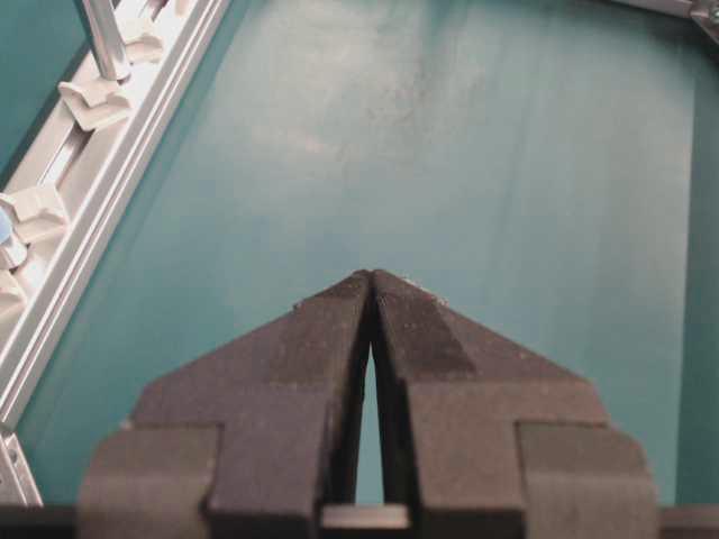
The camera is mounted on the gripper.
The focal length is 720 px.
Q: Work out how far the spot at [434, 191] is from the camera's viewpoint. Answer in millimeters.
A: 285 millimeters
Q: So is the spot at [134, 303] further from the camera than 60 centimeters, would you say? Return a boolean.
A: false
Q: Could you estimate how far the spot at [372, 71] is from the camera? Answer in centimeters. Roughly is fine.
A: 31 centimeters
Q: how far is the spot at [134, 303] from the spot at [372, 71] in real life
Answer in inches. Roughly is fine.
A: 6 inches
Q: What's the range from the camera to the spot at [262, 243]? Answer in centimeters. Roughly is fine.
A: 27 centimeters
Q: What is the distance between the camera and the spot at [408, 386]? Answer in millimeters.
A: 83 millimeters
